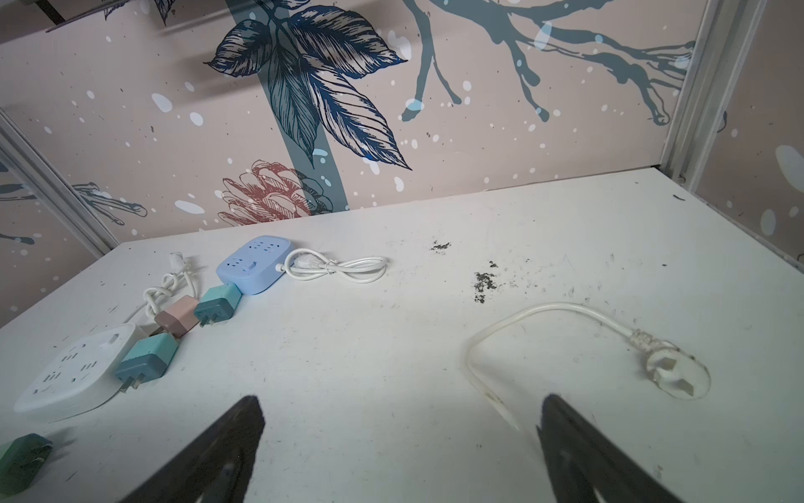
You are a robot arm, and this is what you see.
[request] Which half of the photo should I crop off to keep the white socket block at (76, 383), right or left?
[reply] Right
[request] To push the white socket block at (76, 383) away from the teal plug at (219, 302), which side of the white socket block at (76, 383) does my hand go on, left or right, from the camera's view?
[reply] Right
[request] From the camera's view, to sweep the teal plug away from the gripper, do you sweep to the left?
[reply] Yes
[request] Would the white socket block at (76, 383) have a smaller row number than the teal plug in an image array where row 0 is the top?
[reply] No
